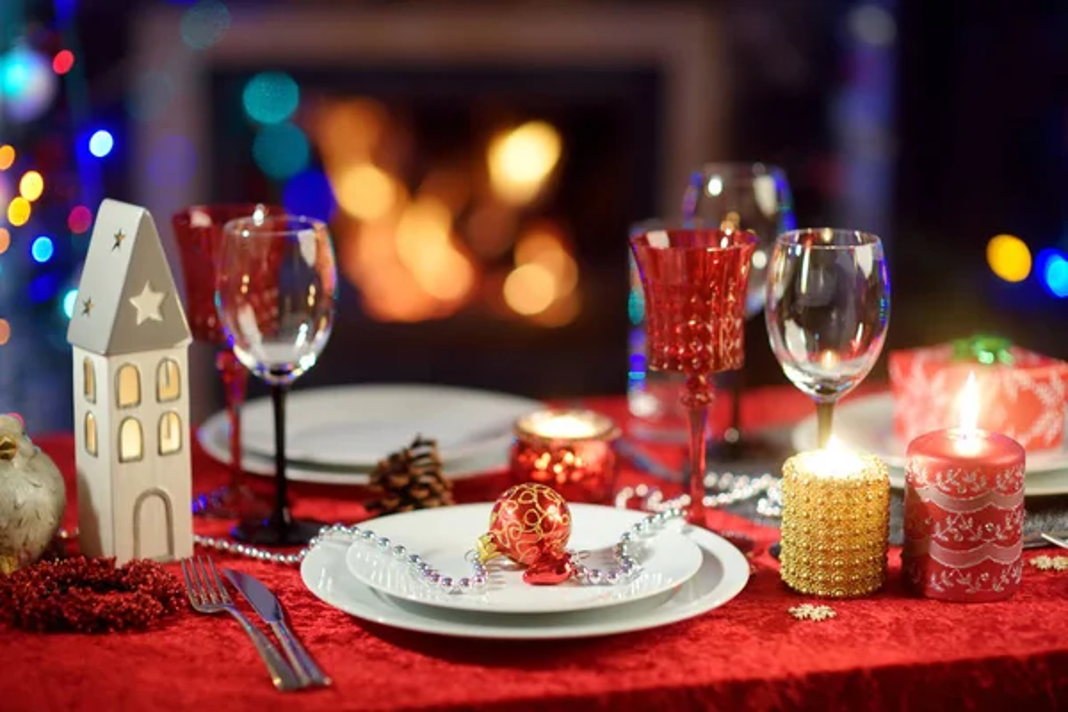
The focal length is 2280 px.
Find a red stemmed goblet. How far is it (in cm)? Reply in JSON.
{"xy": [210, 331], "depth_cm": 158.5}
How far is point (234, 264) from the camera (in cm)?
145.1
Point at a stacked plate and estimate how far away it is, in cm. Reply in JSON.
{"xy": [511, 600], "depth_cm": 130.6}
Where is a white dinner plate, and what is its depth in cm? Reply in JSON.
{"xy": [533, 627], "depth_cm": 127.8}
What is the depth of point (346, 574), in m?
1.361
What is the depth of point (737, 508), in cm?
158.4
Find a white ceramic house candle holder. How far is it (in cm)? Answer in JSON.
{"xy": [129, 396], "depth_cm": 141.7}
